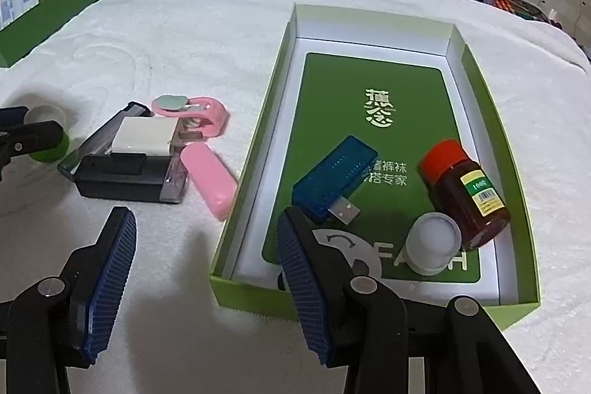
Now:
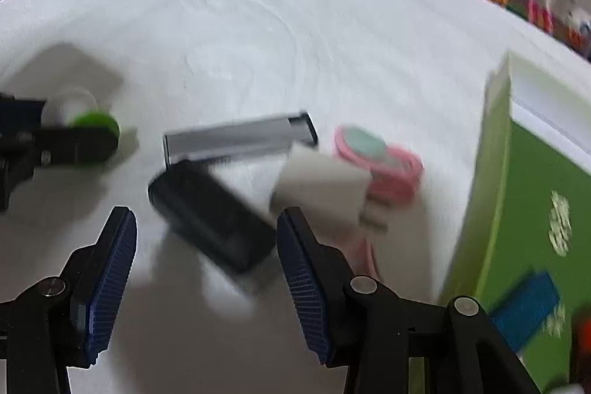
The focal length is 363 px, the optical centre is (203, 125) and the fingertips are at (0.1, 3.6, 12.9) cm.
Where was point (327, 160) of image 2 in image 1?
[148, 120]
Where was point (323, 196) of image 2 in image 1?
[144, 139]
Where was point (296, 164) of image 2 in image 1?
[126, 128]
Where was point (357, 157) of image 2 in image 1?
[167, 112]
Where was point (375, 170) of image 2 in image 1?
[181, 116]
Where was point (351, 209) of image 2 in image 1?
[163, 141]
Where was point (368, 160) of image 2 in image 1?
[175, 112]
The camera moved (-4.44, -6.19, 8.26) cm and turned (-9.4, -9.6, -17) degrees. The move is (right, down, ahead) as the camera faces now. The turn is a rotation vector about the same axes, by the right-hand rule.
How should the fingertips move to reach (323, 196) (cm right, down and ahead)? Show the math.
Same point in image 1: (144, 139)
Lens distortion: small
Without the rotation = (144, 139) rotated by (9.4, 9.6, 17) degrees = (212, 71)
Disparity in y = 71 − 196 = -125 px
Pixels from centre = 71 − 125 = -54 px
Depth = (focal length × move down − pixels from centre × move ahead) / disparity = (363 × (-6.19) − (-54) × 8.26) / (-125) = (-2246.97 − (-446.04)) / (-125) = -1800.93 / (-125) = 14.4 cm
Right of the camera ≈ 5.1 cm
Down from the camera ≈ 3.0 cm
Offset = (right, down, depth) − fingertips = (5.1, 3.0, 14.4) − (0.1, 3.6, 12.9) = (5.0, -0.6, 1.5) cm
Between the fingers? no
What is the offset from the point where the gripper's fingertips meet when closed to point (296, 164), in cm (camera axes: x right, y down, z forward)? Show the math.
Same point in image 1: (126, 128)
Lens distortion: small
Without the rotation = (126, 128) rotated by (9.4, 9.6, 17) degrees = (198, 56)
Disparity in y = 56 − 164 = -108 px
Pixels from centre = 56 − 125 = -69 px
Depth = (focal length × move down − pixels from centre × move ahead) / disparity = (363 × (-6.19) − (-69) × 8.26) / (-108) = (-2246.97 − (-569.94)) / (-108) = -1677.03 / (-108) = 15.5 cm
Right of the camera ≈ 4.1 cm
Down from the camera ≈ 1.8 cm
Offset = (right, down, depth) − fingertips = (4.1, 1.8, 15.5) − (0.1, 3.6, 12.9) = (4.0, -1.8, 2.6) cm
Between the fingers? no
